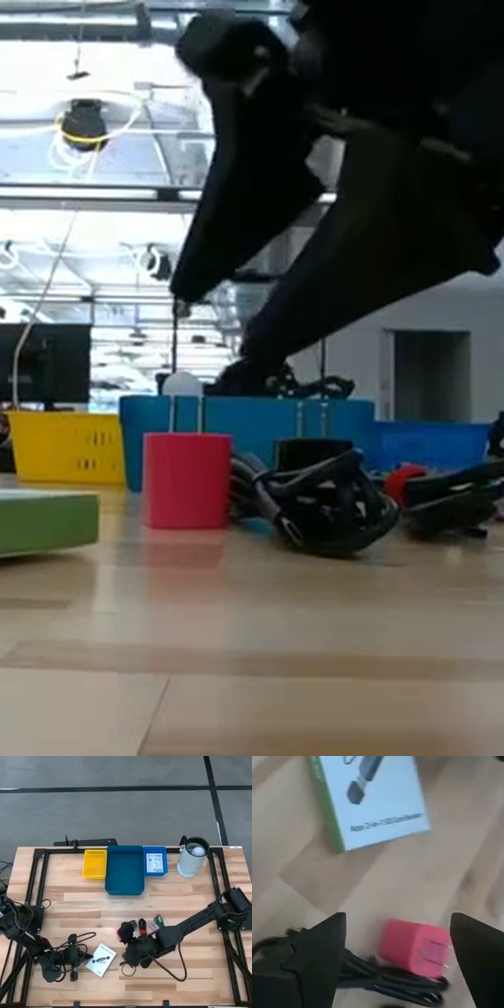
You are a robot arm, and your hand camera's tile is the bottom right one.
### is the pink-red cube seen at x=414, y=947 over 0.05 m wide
no

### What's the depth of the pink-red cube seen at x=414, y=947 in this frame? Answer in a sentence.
From where the picture was taken, the pink-red cube seen at x=414, y=947 is about 16.3 cm away.

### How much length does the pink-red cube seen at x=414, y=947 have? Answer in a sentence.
At full length, the pink-red cube seen at x=414, y=947 measures close to 5.0 cm.

